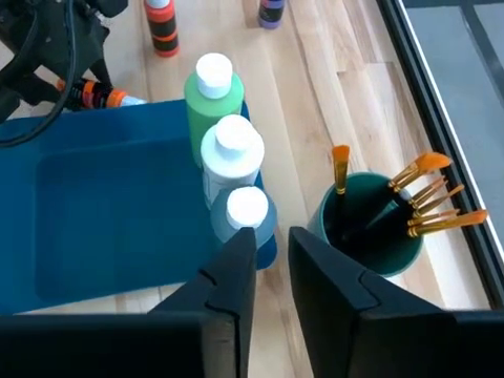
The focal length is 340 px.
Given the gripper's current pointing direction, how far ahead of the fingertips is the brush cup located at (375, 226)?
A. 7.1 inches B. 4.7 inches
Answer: A
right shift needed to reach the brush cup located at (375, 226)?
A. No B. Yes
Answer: B
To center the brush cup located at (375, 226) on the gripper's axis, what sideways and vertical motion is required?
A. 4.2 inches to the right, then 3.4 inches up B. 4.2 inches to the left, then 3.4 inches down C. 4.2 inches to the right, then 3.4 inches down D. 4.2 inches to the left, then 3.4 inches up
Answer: C
